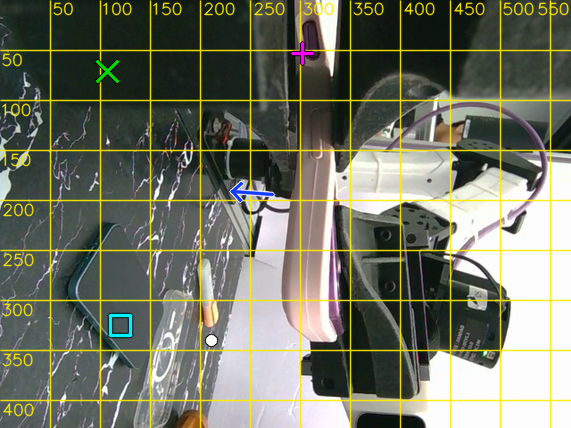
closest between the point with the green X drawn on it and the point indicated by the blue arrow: point with the green X drawn on it
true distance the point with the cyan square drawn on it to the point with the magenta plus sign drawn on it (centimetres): 30.2
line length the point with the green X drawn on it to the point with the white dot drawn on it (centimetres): 66.1
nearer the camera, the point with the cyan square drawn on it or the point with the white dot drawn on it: point with the cyan square drawn on it
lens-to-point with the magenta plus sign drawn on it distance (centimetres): 12.4
